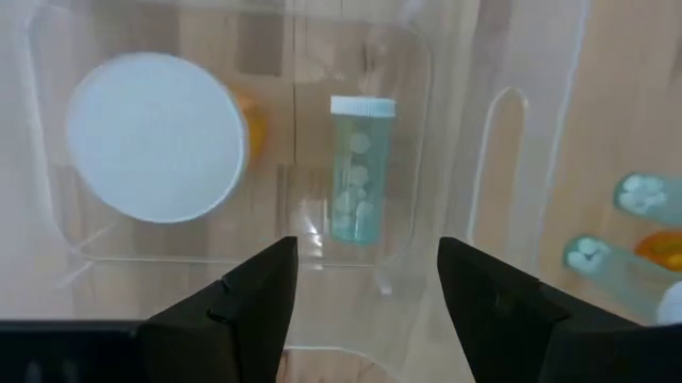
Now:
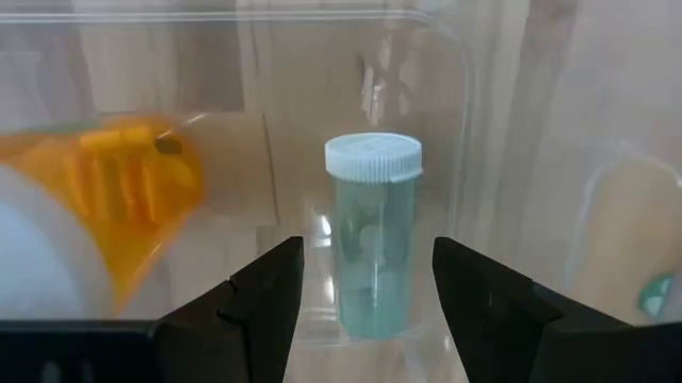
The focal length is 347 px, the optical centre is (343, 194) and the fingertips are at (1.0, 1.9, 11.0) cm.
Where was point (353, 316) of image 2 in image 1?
[339, 229]
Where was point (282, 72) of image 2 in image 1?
[310, 52]
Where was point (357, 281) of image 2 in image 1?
[344, 204]
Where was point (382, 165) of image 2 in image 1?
[367, 105]
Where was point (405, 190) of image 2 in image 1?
[383, 126]
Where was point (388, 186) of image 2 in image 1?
[370, 120]
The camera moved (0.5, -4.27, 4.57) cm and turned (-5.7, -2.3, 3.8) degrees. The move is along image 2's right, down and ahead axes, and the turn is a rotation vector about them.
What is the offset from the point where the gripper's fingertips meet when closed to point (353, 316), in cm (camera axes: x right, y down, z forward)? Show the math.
Match in image 1: (339, 229)
Lens distortion: small
Without the rotation = (339, 229) rotated by (5.7, 2.3, -3.8) degrees = (354, 194)
Parallax in y = 194 - 316 = -122 px
Pixels from centre = 194 - 194 = 0 px
Depth = (focal length * move down - pixels from centre * move ahead) / parallax = (347 * (-4.27) - 0 * 4.57) / (-122) = (-1481.69 - 0) / (-122) = -1481.69 / (-122) = 12.1 cm
Right of the camera = (x - centre x) * depth / focal length = (353 - 343) * 12.1 / 347 = 0.3 cm
Down from the camera = (y - centre y) * depth / focal length = (316 - 194) * 12.1 / 347 = 4.3 cm
Offset = (right, down, depth) - fingertips = (0.3, 4.3, 12.1) - (1.0, 1.9, 11.0) = (-0.7, 2.4, 1.1) cm
Between the fingers? no
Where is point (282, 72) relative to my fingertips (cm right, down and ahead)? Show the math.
Match in image 1: (310, 52)
Lens distortion: small
Without the rotation = (310, 52) rotated by (5.7, 2.3, -3.8) degrees = (312, 13)
Parallax in y = 13 - 72 = -59 px
Pixels from centre = 13 - 194 = -181 px
Depth = (focal length * move down - pixels from centre * move ahead) / parallax = (347 * (-4.27) - (-181) * 4.57) / (-59) = (-1481.69 - (-827.17)) / (-59) = -654.52 / (-59) = 11.1 cm
Right of the camera = (x - centre x) * depth / focal length = (282 - 343) * 11.1 / 347 = -2.0 cm
Down from the camera = (y - centre y) * depth / focal length = (72 - 194) * 11.1 / 347 = -3.9 cm
Offset = (right, down, depth) - fingertips = (-2.0, -3.9, 11.1) - (1.0, 1.9, 11.0) = (-3.0, -5.8, 0.1) cm
Between the fingers? no
